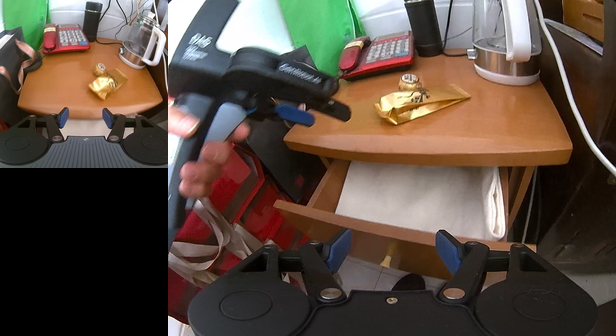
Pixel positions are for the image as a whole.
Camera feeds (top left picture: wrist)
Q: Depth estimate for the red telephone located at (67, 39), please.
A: 34.3 cm from the camera.
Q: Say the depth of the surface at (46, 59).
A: Around 32.0 cm.
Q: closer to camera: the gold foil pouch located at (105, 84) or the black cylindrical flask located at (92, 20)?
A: The gold foil pouch, it seems.
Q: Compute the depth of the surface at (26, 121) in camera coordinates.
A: Looks like 7.6 cm.
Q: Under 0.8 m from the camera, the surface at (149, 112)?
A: Yes.
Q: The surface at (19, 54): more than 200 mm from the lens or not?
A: Yes.
